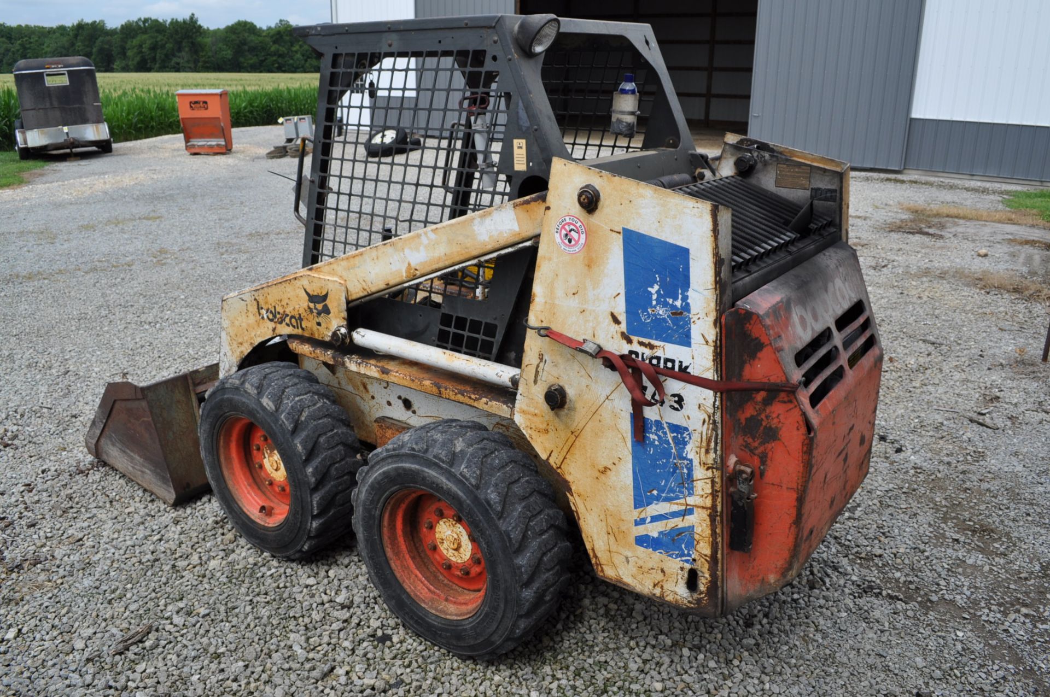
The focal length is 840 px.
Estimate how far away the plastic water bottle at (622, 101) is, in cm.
322.1
